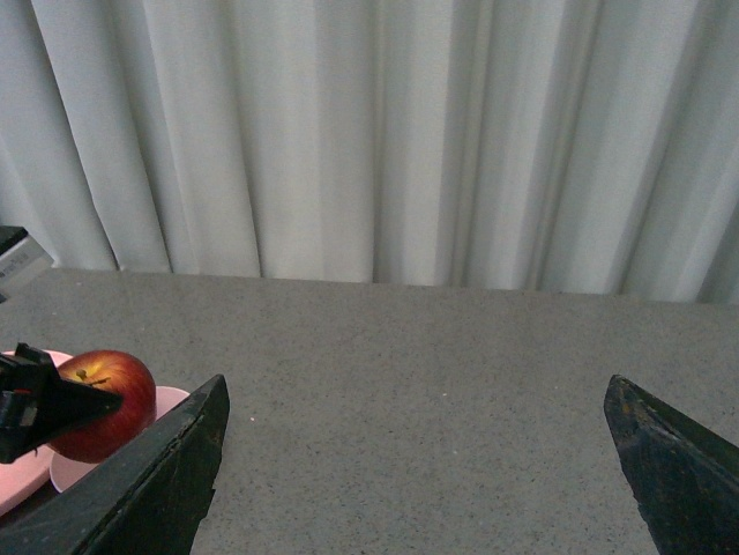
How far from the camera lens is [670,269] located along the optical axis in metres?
0.670

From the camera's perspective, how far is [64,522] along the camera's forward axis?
61 millimetres

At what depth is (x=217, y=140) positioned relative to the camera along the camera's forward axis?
60.1cm

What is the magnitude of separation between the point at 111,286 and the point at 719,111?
860 mm

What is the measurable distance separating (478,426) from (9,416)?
0.379 meters

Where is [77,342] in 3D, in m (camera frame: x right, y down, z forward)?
(-0.369, 0.075, 0.577)

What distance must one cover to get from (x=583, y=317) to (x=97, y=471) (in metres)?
0.650

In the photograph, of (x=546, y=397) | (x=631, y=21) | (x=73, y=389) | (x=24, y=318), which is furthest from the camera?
(x=24, y=318)

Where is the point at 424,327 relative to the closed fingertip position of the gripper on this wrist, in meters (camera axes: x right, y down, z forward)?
(0.063, 0.036, 0.502)

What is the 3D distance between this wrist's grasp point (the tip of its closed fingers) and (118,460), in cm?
5.6

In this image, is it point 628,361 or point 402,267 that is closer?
point 628,361

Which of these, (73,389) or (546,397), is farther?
(546,397)

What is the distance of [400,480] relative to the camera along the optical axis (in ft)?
1.333

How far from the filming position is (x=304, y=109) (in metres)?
0.586

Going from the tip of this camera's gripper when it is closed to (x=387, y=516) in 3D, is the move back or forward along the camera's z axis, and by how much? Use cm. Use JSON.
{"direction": "forward", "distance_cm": 27.7}

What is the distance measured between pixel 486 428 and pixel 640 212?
1.338 feet

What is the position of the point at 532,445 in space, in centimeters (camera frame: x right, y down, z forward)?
(15.6, 15.6, 43.9)

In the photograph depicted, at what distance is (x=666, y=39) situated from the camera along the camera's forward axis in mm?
524

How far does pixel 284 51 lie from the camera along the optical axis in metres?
0.554

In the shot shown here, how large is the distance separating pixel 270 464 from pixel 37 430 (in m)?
0.194

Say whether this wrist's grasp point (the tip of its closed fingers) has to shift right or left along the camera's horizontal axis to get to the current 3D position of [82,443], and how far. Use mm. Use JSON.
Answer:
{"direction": "left", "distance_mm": 212}

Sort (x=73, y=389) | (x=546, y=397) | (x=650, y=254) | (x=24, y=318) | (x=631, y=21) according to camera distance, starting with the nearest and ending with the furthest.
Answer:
(x=73, y=389), (x=546, y=397), (x=631, y=21), (x=24, y=318), (x=650, y=254)

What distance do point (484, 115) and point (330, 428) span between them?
44.7 cm

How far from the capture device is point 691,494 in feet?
0.249

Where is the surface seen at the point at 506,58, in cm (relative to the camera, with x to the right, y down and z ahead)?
(17.2, -28.3, 57.6)

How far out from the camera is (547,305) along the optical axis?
0.649 metres

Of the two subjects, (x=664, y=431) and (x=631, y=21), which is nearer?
(x=664, y=431)
